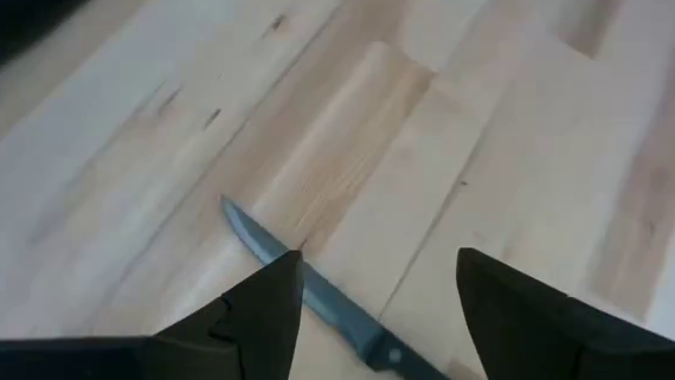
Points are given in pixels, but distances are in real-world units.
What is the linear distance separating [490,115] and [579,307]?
19.8cm

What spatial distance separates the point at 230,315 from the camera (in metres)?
0.067

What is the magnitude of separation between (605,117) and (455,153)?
116 mm

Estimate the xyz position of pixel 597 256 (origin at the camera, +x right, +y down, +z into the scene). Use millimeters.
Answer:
(155, 40, 221)

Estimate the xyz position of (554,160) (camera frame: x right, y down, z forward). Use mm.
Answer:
(139, -19, 240)

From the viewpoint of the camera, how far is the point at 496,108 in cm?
24.9

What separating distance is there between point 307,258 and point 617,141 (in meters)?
0.220

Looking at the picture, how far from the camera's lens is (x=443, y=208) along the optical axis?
0.727ft

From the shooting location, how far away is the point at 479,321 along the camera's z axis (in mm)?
90

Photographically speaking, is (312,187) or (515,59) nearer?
(312,187)

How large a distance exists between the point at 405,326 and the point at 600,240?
0.438 ft

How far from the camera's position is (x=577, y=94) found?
0.259m

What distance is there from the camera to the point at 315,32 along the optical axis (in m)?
0.254

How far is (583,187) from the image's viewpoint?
0.236 m

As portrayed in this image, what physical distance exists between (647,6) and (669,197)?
16.1 centimetres

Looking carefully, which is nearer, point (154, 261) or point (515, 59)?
point (154, 261)

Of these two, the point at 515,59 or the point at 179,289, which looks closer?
the point at 179,289

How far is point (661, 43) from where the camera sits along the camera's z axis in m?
0.283

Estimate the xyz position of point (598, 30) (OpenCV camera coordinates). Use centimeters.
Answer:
(19.5, -12.0, 28.1)

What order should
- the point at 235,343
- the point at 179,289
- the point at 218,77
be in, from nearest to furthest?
the point at 235,343
the point at 179,289
the point at 218,77

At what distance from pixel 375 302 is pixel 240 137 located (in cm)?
12.0

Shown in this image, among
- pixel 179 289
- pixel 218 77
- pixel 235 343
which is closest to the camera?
pixel 235 343

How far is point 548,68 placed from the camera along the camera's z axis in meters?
0.264
